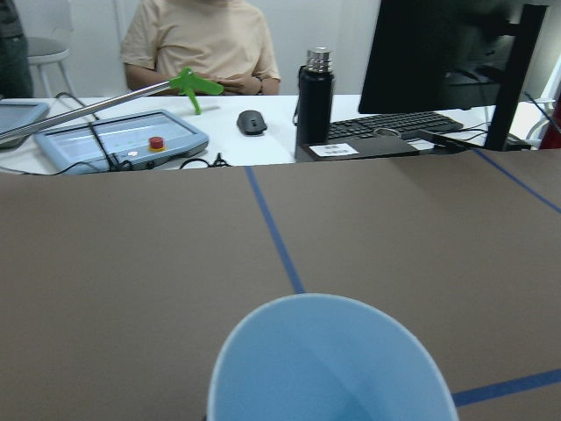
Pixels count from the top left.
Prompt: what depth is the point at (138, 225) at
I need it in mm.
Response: 454 millimeters from the camera.

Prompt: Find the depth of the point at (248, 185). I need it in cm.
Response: About 55.0 centimeters from the camera.

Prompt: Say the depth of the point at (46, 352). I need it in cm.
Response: I'd say 30.5 centimeters.

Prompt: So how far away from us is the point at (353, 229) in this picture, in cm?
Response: 47.7 centimeters from the camera.

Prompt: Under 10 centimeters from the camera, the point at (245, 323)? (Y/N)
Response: N

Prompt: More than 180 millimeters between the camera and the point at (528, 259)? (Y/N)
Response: Y

